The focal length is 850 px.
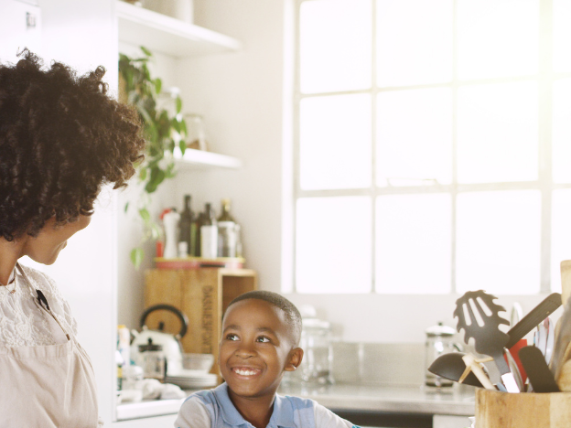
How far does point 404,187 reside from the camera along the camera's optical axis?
3.63 meters

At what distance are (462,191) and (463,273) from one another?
0.34m

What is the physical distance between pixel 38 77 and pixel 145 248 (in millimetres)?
2552

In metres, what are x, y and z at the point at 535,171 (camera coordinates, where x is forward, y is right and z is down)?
(3.44, 0.99, -0.17)

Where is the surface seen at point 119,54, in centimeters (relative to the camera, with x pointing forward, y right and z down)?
(342, -68, -65)

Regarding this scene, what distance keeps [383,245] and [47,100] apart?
2613mm

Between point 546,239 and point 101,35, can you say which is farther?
point 546,239

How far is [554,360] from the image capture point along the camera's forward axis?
92 cm

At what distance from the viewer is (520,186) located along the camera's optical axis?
345 cm

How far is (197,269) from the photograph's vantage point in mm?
3502

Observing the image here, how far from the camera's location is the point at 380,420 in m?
2.89

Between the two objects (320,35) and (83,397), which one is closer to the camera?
(83,397)

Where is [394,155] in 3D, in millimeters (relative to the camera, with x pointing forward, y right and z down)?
(3680, 467, -253)

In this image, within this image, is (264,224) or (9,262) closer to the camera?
(9,262)

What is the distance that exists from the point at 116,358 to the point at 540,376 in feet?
6.61

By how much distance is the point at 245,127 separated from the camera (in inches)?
150

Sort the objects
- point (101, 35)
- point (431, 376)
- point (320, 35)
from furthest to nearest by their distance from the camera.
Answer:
point (320, 35) → point (431, 376) → point (101, 35)

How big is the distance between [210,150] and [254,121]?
245 mm

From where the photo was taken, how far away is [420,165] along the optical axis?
3.64 metres

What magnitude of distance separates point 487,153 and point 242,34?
1207mm

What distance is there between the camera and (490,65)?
3.53m

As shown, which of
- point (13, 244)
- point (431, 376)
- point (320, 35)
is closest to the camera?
point (13, 244)

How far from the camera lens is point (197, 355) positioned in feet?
10.8
